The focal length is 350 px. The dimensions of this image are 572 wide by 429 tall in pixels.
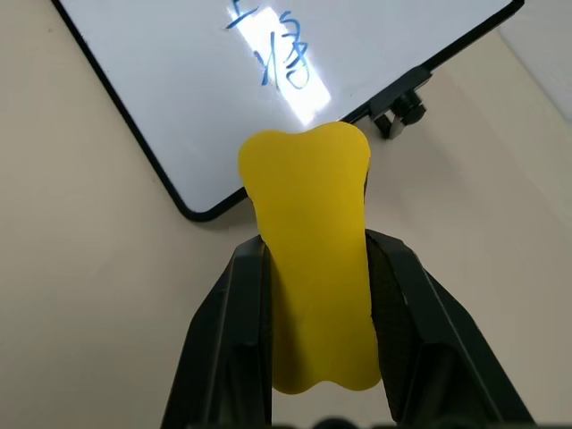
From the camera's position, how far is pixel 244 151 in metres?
0.097

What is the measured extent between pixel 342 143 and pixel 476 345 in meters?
0.057

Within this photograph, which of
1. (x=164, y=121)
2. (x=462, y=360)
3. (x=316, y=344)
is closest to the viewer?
(x=462, y=360)

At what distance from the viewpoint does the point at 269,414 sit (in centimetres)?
6.9

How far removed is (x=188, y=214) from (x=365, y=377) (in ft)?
0.423

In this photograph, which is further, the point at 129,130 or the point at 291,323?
the point at 129,130

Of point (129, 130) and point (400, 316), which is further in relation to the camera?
point (129, 130)

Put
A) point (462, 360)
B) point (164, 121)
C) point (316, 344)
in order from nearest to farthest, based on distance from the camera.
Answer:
point (462, 360) < point (316, 344) < point (164, 121)

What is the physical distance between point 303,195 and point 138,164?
12.6 centimetres

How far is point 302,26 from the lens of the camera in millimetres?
179

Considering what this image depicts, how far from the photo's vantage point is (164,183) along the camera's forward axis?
0.186m

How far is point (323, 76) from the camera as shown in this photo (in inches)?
6.98

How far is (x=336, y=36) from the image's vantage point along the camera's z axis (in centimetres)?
17.7

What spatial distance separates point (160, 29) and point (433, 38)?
14.1 cm

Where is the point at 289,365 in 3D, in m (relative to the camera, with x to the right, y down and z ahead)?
(0.002, 0.036, 0.084)

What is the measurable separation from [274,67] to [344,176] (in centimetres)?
11.2

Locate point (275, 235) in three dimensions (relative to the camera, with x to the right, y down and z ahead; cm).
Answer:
(-0.1, 0.5, 8.9)

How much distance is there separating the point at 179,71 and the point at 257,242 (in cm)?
13.7

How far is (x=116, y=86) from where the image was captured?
19.1 centimetres

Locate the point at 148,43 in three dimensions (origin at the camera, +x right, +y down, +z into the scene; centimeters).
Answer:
(-7.2, -9.3, 18.9)

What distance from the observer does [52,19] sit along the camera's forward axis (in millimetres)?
193

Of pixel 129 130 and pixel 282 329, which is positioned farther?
pixel 129 130

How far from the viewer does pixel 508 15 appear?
0.541 ft
